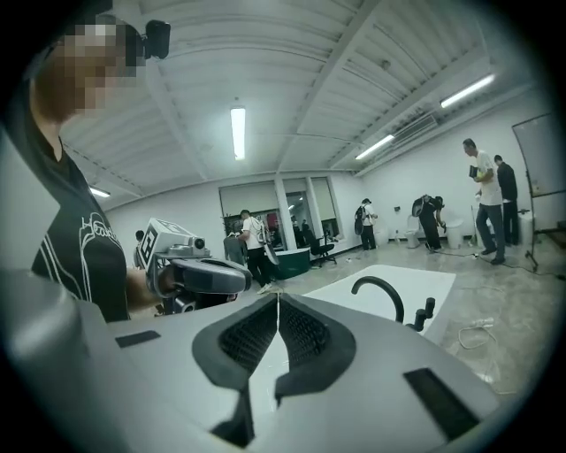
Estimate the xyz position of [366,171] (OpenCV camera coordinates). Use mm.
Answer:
(2593, -1747, 3521)

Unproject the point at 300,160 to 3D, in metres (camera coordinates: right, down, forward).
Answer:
(0.464, -1.726, 3.183)

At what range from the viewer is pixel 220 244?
9.707 feet

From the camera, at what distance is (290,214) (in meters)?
3.51

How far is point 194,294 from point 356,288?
44.5 cm

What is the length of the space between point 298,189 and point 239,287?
3740mm

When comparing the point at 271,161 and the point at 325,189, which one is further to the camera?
the point at 325,189

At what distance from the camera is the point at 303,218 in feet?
12.22

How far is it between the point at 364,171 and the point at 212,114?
13.463 feet

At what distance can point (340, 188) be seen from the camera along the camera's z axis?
12.695 feet

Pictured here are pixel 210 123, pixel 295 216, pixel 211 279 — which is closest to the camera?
pixel 211 279

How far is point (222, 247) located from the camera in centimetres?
296.8

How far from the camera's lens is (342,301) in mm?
860

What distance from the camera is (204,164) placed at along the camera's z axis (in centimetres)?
234.8

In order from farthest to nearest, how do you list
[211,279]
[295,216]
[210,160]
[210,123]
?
[295,216] → [210,160] → [210,123] → [211,279]

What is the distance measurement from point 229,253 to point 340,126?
331.3 centimetres

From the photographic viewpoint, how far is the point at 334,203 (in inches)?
151.37

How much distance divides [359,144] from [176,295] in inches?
137.08

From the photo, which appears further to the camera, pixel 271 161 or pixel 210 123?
pixel 271 161

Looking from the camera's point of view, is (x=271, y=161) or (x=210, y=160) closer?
(x=210, y=160)

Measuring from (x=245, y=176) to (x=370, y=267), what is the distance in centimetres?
319.2

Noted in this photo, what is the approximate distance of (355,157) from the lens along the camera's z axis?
2906mm

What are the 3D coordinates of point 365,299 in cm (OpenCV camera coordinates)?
(62.1, 53.2, 82.9)
